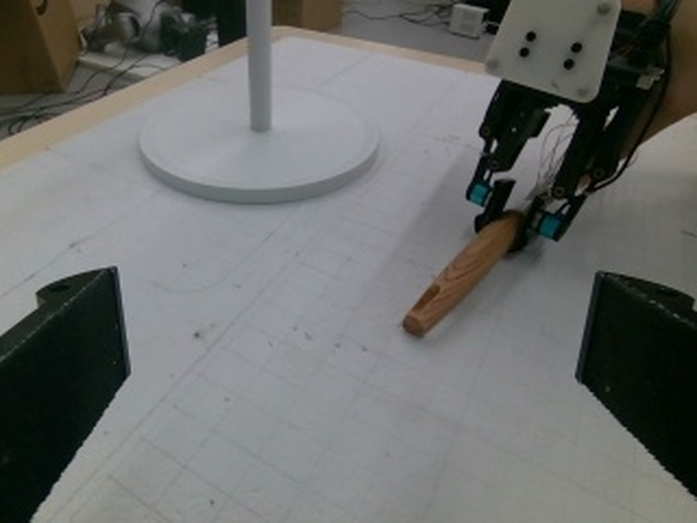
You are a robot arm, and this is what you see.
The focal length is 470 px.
Q: Distance of the point at x=519, y=330 from camera < 0.15 metres? Format: JSON
A: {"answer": false}
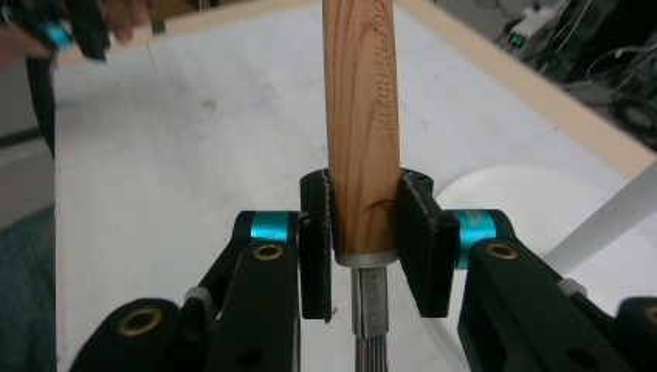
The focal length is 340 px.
Q: Distance of the point at x=271, y=134 from camera < 0.2 metres? Format: JSON
A: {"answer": false}
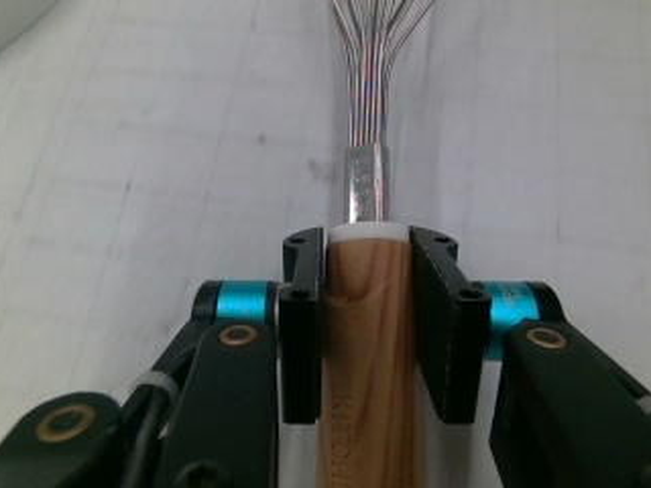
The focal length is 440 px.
Q: Distance of the wooden handle seen at x=371, y=336 from camera < 0.11 metres? Format: JSON
A: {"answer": true}
